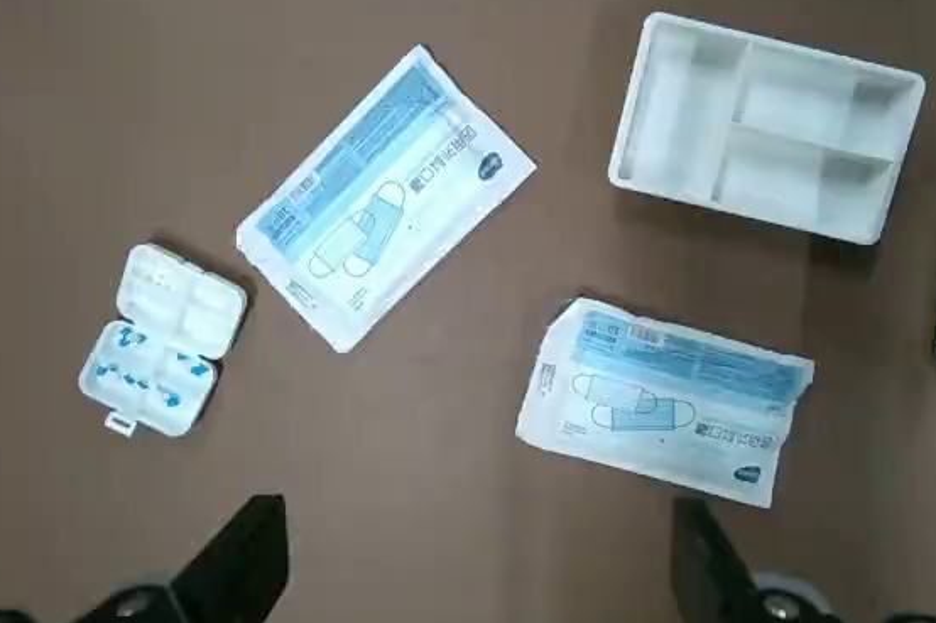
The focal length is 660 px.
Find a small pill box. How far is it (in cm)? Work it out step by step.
Location: (149, 368)
Edge pixels: (105, 325), (216, 371)
Size in pixels = sqrt((216 - 105)**2 + (371 - 325)**2) = 120 px
Actual size ~ 11.0 cm
Depth = focal length * actual size / size in pixels = 660 * 11.0 / 120 = 60.5 cm
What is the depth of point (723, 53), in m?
0.56
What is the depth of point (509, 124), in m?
0.57
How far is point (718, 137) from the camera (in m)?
0.57
